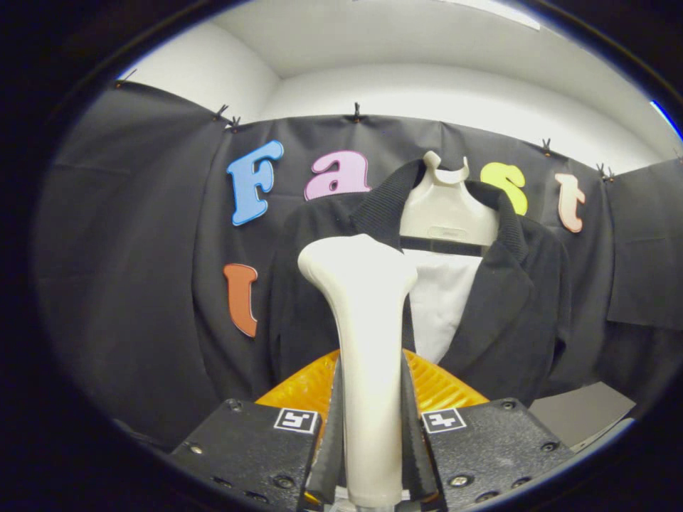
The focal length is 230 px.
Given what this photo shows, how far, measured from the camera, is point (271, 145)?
78.7cm

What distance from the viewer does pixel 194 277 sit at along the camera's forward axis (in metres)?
0.767

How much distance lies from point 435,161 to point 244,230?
712 mm

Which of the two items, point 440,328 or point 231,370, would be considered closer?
point 440,328

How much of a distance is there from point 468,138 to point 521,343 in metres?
0.797

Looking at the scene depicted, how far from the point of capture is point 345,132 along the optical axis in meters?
0.755

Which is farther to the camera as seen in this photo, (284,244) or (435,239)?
(284,244)

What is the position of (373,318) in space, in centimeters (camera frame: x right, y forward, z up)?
(1.7, 12.3, -4.0)

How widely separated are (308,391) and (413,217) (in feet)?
0.779

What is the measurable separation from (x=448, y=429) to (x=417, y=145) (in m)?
0.838

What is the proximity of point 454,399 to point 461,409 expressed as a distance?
0.66 inches

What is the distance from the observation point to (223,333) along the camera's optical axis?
0.752 m

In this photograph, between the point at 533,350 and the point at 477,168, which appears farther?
the point at 477,168

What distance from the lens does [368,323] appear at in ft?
0.399

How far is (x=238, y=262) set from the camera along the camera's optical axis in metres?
0.777

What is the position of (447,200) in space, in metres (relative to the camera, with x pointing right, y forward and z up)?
(0.129, 0.262, 0.082)

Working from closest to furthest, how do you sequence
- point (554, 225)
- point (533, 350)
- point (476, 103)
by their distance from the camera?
point (533, 350) < point (554, 225) < point (476, 103)

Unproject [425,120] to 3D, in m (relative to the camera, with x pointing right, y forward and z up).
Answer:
(0.285, 0.687, 0.587)

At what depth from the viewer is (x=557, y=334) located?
188 mm

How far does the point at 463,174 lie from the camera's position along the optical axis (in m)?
0.262

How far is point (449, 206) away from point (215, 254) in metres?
0.807

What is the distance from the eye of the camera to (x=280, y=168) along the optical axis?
78.5 cm

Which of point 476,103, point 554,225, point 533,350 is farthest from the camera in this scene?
point 476,103
